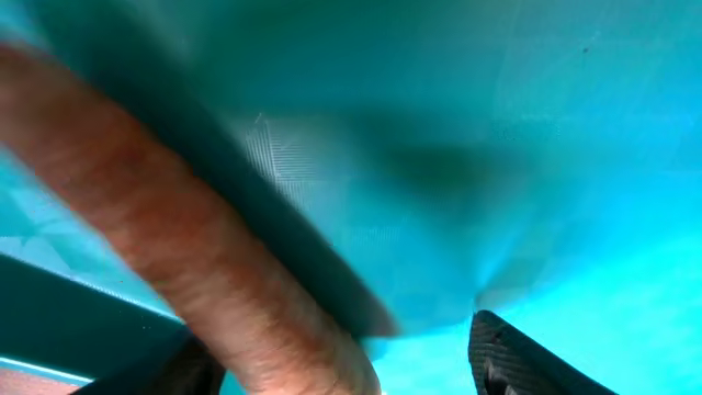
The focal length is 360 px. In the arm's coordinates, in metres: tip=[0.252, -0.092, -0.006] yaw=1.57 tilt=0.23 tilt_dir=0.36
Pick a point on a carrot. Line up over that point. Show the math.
Carrot: at (123, 181)
Where the gripper would land: (348, 324)
Error right in the picture ≈ -0.036 m
Error up in the picture ≈ 0.053 m
Picture right, in the arm's axes = (cos(yaw), sin(yaw)) = (cos(1.57), sin(1.57)) = (0.001, 1.000)
Picture up, in the arm's axes = (-sin(yaw), cos(yaw)) = (-1.000, 0.001)
Move = error right × picture right + error up × picture up = -0.036 × (0.001, 1.000) + 0.053 × (-1.000, 0.001) = (-0.053, -0.036) m
New position = tip + move = (0.252, -0.092) + (-0.053, -0.036) = (0.199, -0.128) m
Distance to move = √((-0.053)² + (-0.036)²) = 0.064 m
Lined up already (within 0.02 m)? 0.064 ≥ 0.02, so no
